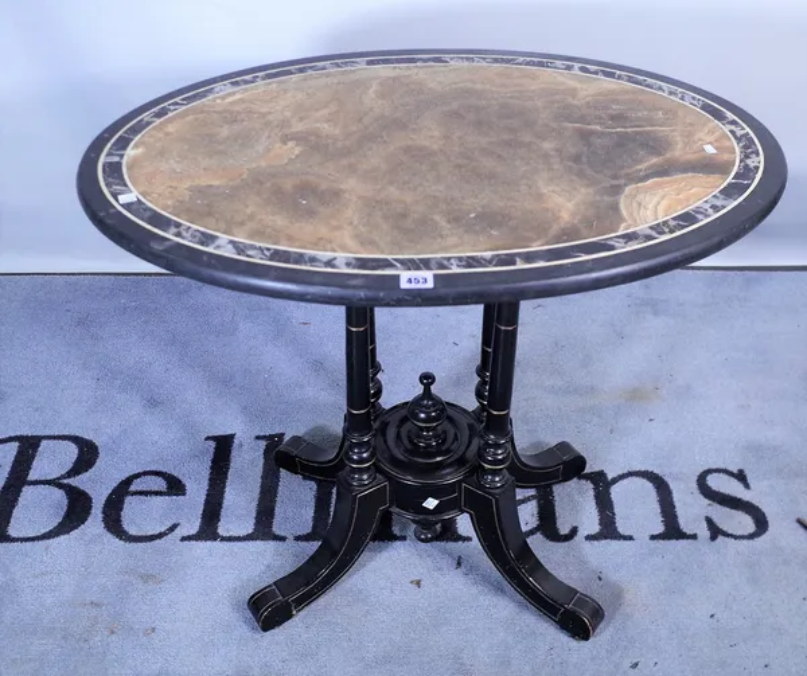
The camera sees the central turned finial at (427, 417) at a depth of 2.3 m.
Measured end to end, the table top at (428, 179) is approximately 1.0 m.
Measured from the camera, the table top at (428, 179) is 2.1 m away.
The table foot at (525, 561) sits 2.3 m from the camera.
